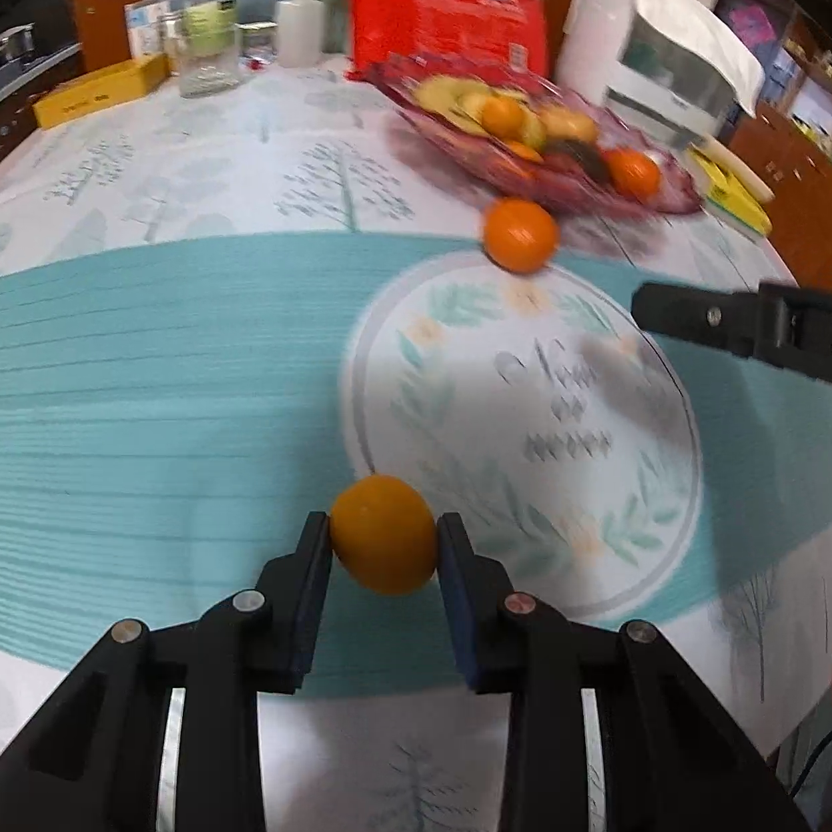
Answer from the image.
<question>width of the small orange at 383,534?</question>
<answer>I'd say 3.0 centimeters.</answer>
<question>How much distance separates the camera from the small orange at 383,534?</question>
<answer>Around 10.9 centimeters.</answer>
